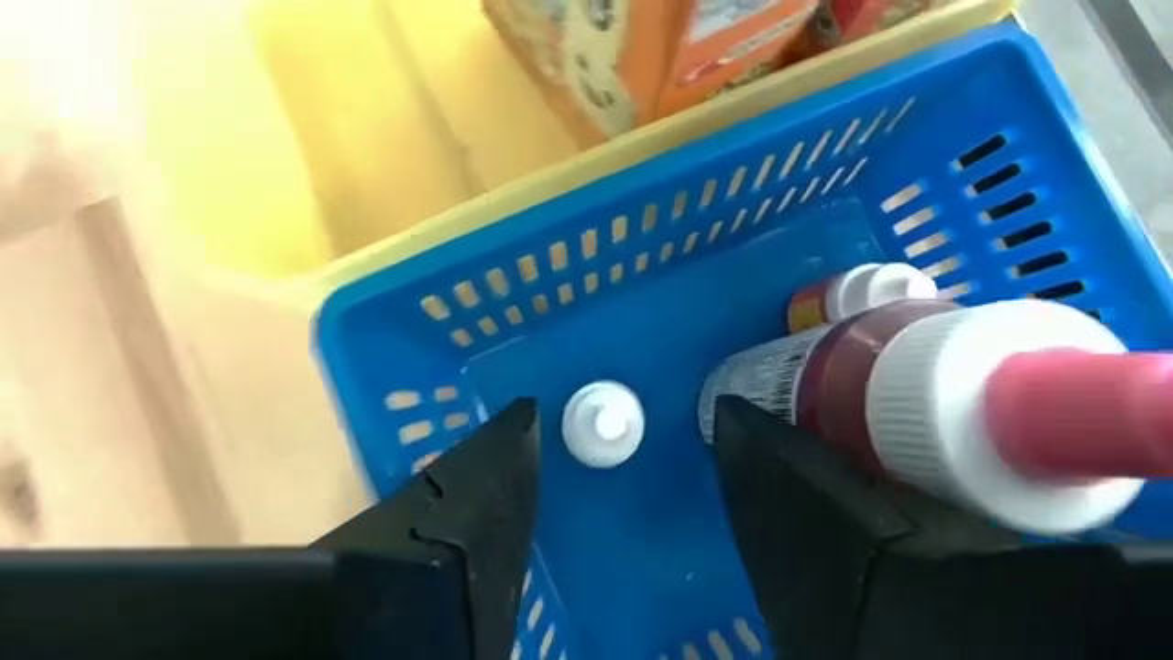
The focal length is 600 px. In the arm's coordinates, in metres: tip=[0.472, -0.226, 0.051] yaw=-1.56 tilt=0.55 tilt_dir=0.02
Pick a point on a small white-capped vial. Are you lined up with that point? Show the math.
Small white-capped vial: pixel (603, 422)
Where the gripper would land: (636, 430)
Offset right in the picture ≈ -0.007 m
Offset up in the picture ≈ 0.002 m
Picture right, in the arm's axes = (cos(yaw), sin(yaw)) = (cos(-1.56), sin(-1.56)) = (0.011, -1.000)
Picture up, in the arm's axes = (-sin(yaw), cos(yaw)) = (1.000, 0.011)
Move = offset right × picture right + offset up × picture up = -0.007 × (0.011, -1.000) + 0.002 × (1.000, 0.011) = (0.002, 0.007) m
Goal = tip + move = (0.472, -0.226) + (0.002, 0.007) = (0.474, -0.219) m
Distance to move = √(0.002² + 0.007²) = 0.007 m
Lined up (within 0.02 m)? 0.007 < 0.02, so yes
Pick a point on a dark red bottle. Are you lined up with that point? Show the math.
Dark red bottle: pixel (953, 413)
Where the gripper would land: (636, 430)
Offset right in the picture ≈ 0.031 m
Offset up in the picture ≈ 0.001 m
Picture right, in the arm's axes = (cos(yaw), sin(yaw)) = (cos(-1.56), sin(-1.56)) = (0.011, -1.000)
Picture up, in the arm's axes = (-sin(yaw), cos(yaw)) = (1.000, 0.011)
Move = offset right × picture right + offset up × picture up = 0.031 × (0.011, -1.000) + 0.001 × (1.000, 0.011) = (0.001, -0.031) m
Goal = tip + move = (0.472, -0.226) + (0.001, -0.031) = (0.473, -0.257) m
Distance to move = √(0.001² + (-0.031)²) = 0.031 m
Lined up (within 0.02 m)? 0.031 ≥ 0.02, so no
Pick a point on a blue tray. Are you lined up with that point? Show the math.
Blue tray: pixel (424, 312)
Where the gripper would land: (636, 430)
Offset right in the picture ≈ -0.043 m
Offset up in the picture ≈ 0.023 m
Picture right, in the arm's axes = (cos(yaw), sin(yaw)) = (cos(-1.56), sin(-1.56)) = (0.011, -1.000)
Picture up, in the arm's axes = (-sin(yaw), cos(yaw)) = (1.000, 0.011)
Move = offset right × picture right + offset up × picture up = -0.043 × (0.011, -1.000) + 0.023 × (1.000, 0.011) = (0.023, 0.043) m
Goal = tip + move = (0.472, -0.226) + (0.023, 0.043) = (0.495, -0.183) m
Distance to move = √(0.023² + 0.043²) = 0.049 m
Lined up (within 0.02 m)? 0.049 ≥ 0.02, so no
